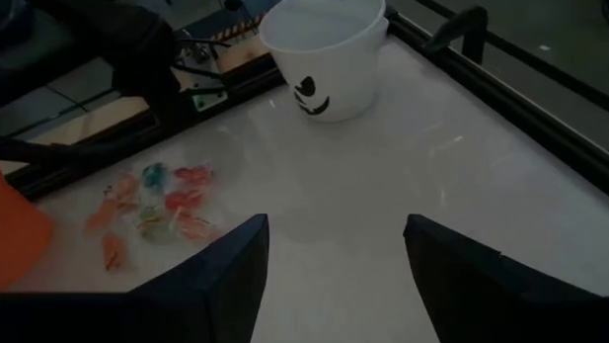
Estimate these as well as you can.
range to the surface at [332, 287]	12 inches.
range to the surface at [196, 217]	15 inches.
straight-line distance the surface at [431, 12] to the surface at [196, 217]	83 inches.
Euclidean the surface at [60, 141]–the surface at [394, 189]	22 inches.
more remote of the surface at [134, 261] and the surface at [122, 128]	The surface at [122, 128].
